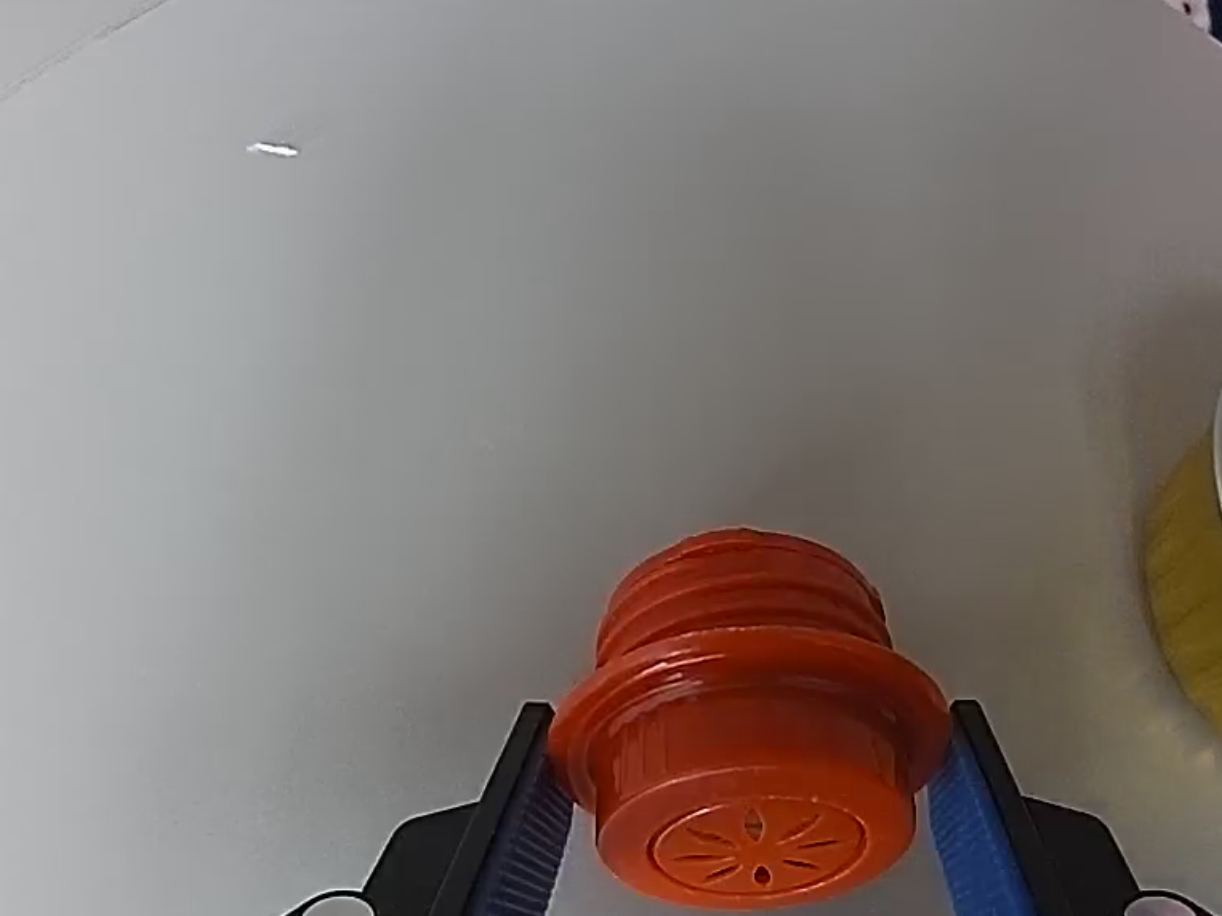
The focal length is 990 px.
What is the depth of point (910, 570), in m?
0.161
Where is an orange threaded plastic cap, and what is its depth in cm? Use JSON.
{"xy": [747, 739], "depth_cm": 9.4}
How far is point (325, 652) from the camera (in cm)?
12.9
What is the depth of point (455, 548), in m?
0.142
